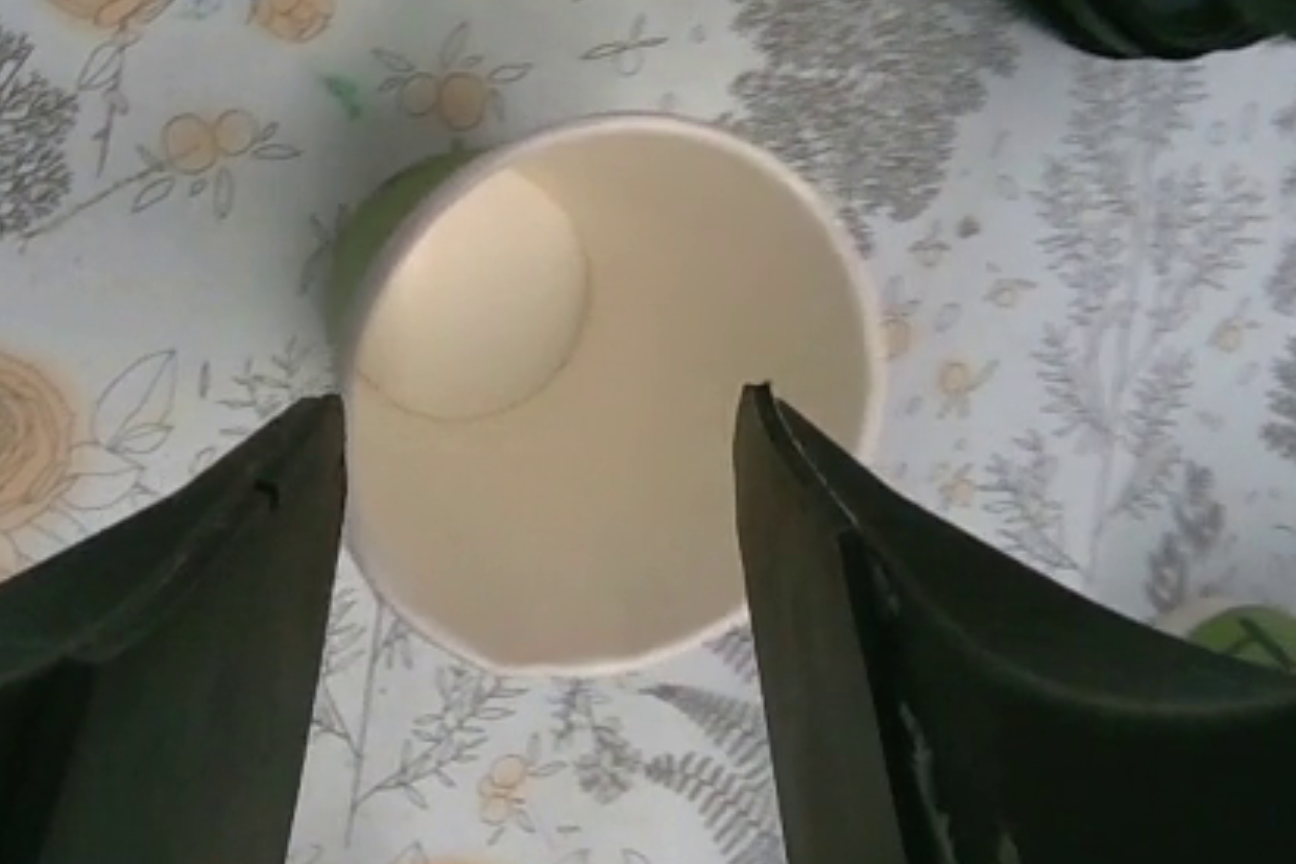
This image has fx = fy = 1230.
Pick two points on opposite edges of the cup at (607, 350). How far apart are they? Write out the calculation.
Real size ~ 8.5 cm
Opposite edges: (589, 120), (632, 666)
Apparent size = sqrt((632 - 589)**2 + (666 - 120)**2) = 548 px
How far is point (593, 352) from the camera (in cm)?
28.9
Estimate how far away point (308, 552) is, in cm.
12.5
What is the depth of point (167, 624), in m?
0.082
